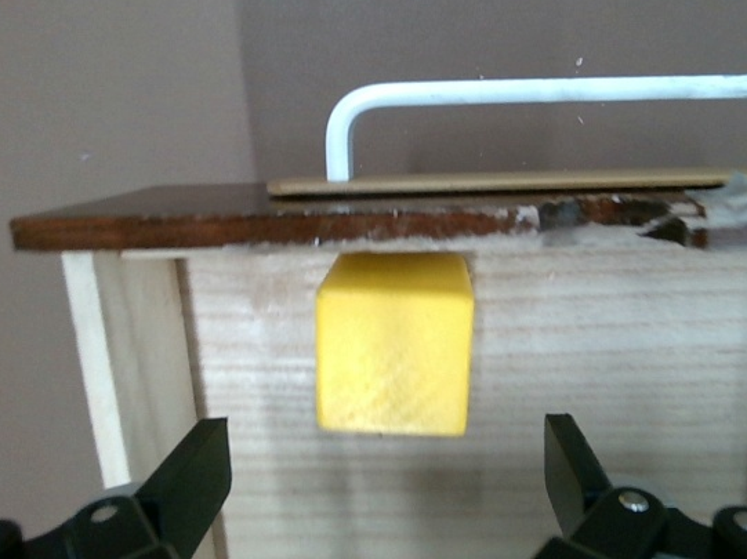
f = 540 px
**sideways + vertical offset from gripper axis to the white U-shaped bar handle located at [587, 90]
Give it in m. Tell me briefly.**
0.061 m right and 0.102 m up.

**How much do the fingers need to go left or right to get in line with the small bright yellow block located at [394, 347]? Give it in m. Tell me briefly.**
Approximately 0.002 m right.

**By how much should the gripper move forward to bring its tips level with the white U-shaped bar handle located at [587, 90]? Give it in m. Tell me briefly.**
The white U-shaped bar handle located at [587, 90]: 0.009 m.

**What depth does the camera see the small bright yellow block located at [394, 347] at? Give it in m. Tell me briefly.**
0.160 m.

